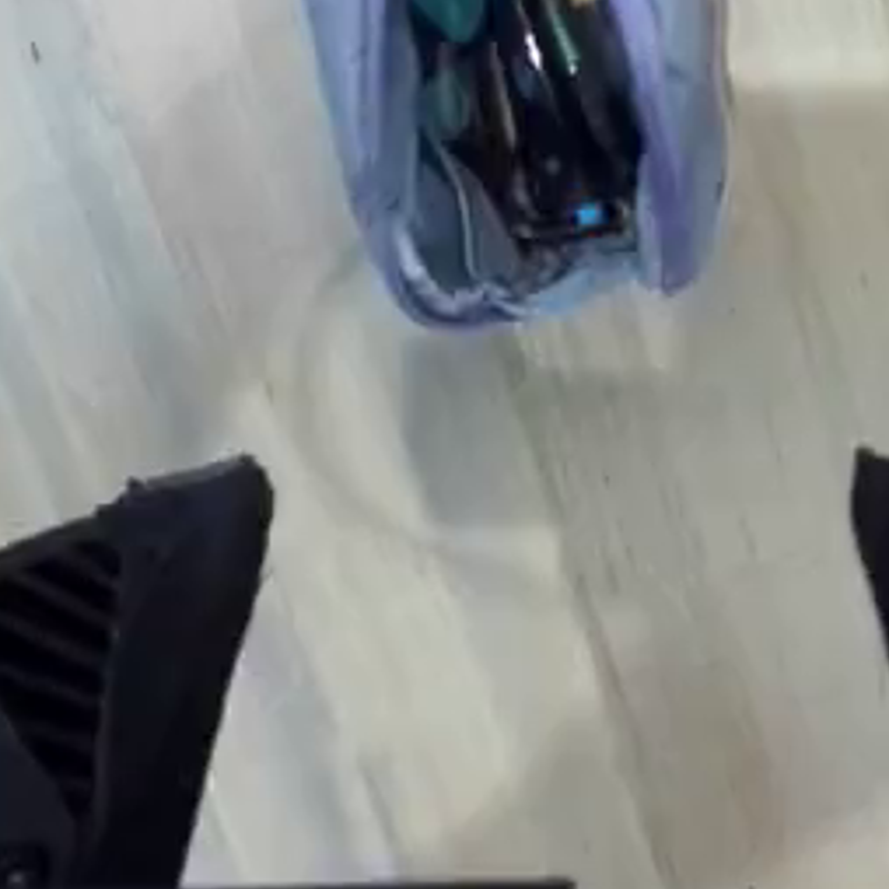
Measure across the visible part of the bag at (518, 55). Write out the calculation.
Actual size: about 9.1 cm
Endpoints: (320, 61), (718, 49)
Size in the image = sqrt((718 - 320)^2 + (61 - 49)^2) = 398 px
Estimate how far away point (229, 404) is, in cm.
41.2
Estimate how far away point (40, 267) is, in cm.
40.6
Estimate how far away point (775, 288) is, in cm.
38.7
